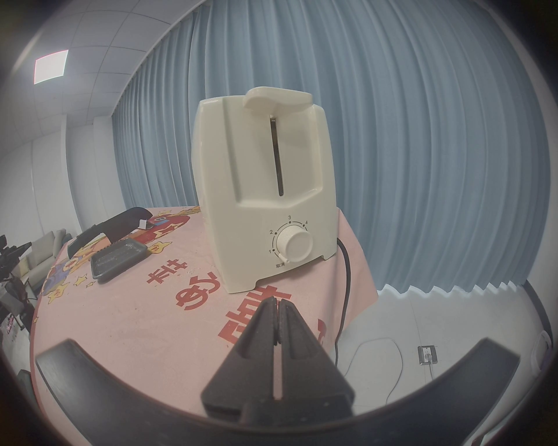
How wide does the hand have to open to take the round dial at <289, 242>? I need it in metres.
0.032 metres

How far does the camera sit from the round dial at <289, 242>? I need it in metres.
0.119 metres

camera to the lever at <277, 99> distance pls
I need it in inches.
3.7 inches

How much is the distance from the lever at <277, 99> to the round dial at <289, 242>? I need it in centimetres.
11.1 centimetres

